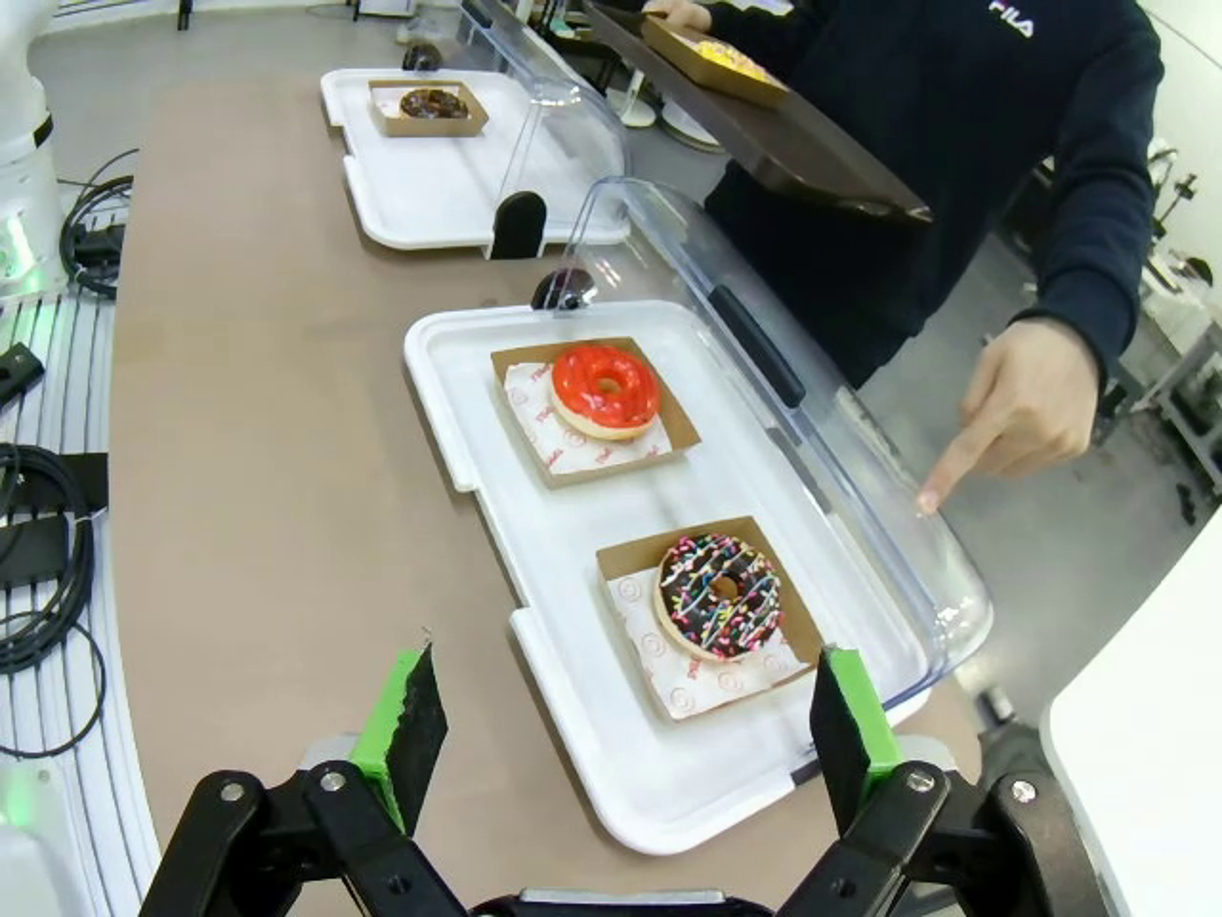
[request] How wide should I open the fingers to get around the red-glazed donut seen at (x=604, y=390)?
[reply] Around 9 centimeters across.
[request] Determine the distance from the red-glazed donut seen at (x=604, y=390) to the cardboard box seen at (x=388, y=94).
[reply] Looks like 60 centimeters.
